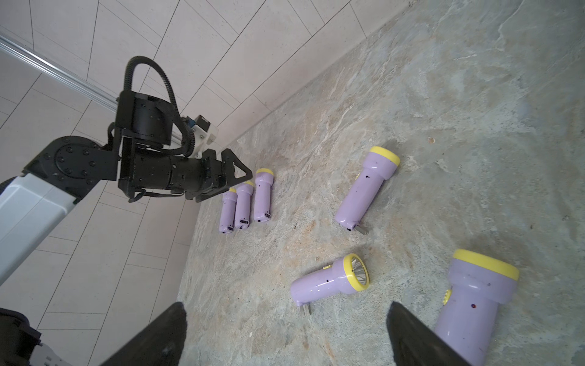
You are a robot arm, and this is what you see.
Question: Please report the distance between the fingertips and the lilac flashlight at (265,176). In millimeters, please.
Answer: ~439 mm

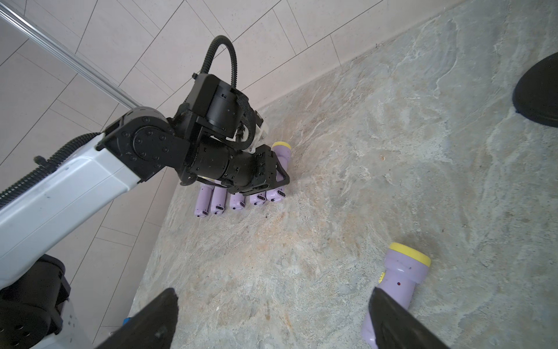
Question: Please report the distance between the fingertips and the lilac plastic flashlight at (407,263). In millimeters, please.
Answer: ~222 mm

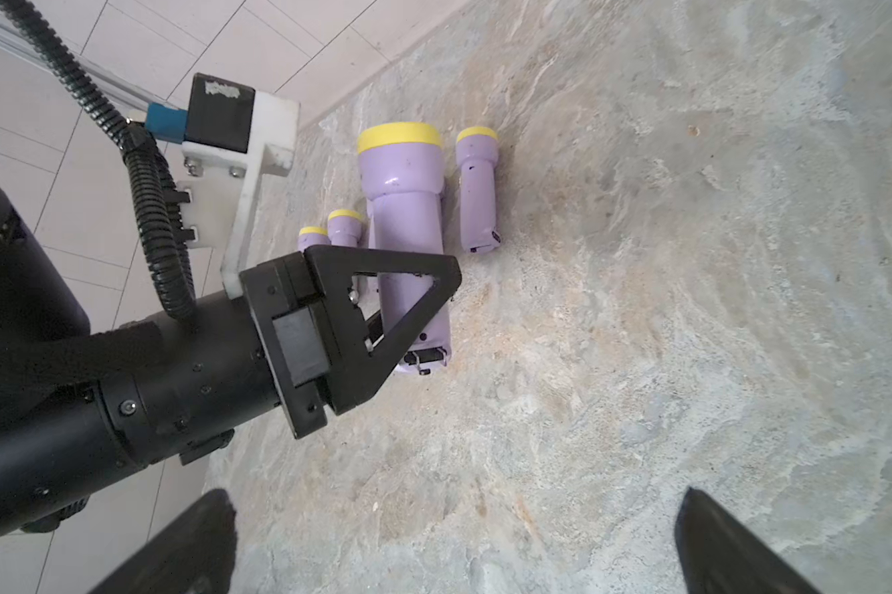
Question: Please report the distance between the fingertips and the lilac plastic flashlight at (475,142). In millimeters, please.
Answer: ~401 mm

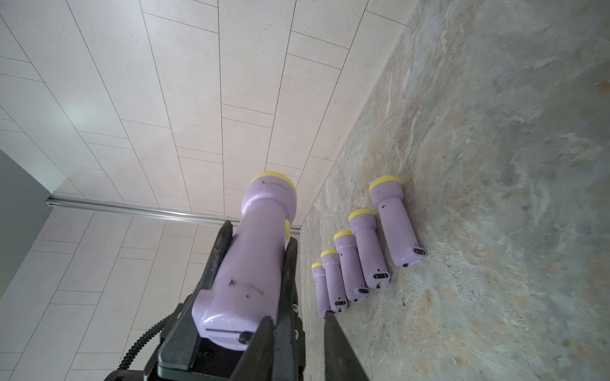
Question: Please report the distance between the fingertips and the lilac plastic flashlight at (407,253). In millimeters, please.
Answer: ~233 mm

